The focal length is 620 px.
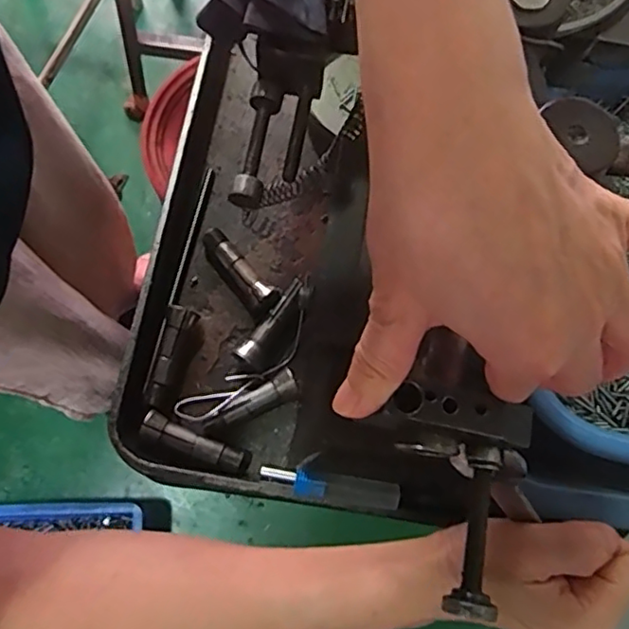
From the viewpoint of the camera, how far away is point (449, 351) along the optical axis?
9.21 inches

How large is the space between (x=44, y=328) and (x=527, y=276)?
51.7cm

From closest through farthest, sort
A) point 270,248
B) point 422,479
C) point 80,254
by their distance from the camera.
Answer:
point 422,479
point 270,248
point 80,254

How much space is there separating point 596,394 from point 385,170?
1.074 feet

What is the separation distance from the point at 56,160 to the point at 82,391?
0.317 m

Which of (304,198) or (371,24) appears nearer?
(371,24)

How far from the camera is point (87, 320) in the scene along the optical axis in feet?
2.197

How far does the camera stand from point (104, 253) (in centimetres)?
85.1

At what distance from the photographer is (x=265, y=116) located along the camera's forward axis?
0.331m

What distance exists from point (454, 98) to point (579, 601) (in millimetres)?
221

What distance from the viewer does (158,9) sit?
141.6 cm

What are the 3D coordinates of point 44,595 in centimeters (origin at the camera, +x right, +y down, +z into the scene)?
(-11.4, 11.9, 26.4)

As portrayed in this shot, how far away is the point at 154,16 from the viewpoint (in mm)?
1425

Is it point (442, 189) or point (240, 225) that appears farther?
point (240, 225)

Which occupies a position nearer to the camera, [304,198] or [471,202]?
[471,202]

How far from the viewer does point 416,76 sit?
0.148 meters

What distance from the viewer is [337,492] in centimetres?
41.2

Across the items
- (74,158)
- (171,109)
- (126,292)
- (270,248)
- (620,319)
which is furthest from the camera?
(126,292)

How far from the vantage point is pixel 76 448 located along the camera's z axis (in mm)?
1130

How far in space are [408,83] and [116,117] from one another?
4.169ft

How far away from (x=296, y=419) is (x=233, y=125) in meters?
0.256

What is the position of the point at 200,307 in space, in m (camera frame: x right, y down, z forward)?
(-0.090, -0.006, 0.488)

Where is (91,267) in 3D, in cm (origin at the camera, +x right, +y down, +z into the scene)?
(-28.7, -6.0, 80.2)
